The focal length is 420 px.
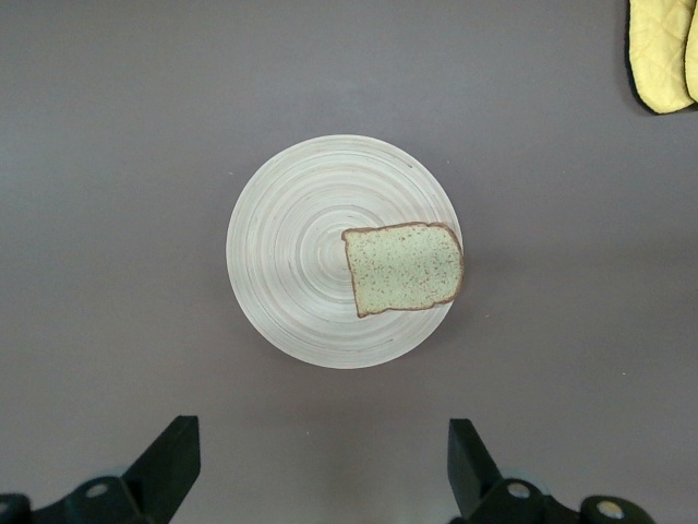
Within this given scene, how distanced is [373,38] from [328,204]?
208 millimetres

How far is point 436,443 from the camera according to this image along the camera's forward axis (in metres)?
0.617

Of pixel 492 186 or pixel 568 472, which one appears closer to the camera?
pixel 492 186

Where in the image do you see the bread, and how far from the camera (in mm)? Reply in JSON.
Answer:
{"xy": [404, 268], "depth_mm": 524}

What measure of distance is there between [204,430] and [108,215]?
0.339m

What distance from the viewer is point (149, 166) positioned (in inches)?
21.87

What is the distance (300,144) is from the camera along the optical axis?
502 millimetres

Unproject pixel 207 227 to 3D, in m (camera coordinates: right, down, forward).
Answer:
(-0.195, -0.053, 0.570)

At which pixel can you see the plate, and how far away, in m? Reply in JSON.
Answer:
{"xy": [289, 251], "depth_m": 0.557}

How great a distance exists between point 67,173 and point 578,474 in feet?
2.745

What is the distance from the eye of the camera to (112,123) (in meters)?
0.546

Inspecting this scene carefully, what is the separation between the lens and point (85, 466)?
25.77 inches

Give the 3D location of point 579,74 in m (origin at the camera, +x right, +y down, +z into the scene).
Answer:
(0.275, -0.232, 0.506)

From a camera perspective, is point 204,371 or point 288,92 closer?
point 288,92

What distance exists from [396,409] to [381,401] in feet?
0.085

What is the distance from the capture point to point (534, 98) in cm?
51.4

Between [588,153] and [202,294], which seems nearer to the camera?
[588,153]

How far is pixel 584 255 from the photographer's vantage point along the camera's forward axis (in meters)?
0.548

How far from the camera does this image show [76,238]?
0.580 meters
